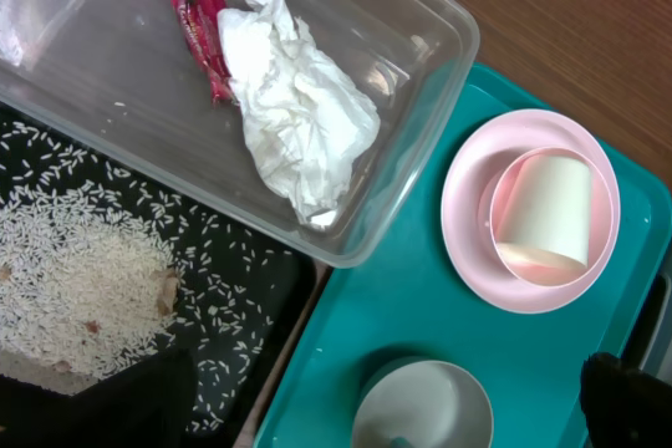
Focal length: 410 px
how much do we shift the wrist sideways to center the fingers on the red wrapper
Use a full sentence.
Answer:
To be in line with the red wrapper, the fingertips should slide 0.134 meters to the left.
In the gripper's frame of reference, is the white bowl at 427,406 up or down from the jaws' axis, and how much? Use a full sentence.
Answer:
The gripper's vertical error to the white bowl at 427,406, expressed in its own frame, is 0.239 meters down.
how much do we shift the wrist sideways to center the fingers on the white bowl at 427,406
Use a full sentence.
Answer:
To be in line with the white bowl, the fingertips should slide 0.034 meters to the right.
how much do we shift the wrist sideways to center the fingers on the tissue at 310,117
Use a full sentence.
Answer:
To be in line with the tissue at 310,117, the fingertips should slide 0.059 meters to the left.
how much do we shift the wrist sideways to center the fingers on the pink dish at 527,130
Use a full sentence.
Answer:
To be in line with the pink dish at 527,130, the fingertips should slide 0.127 meters to the right.
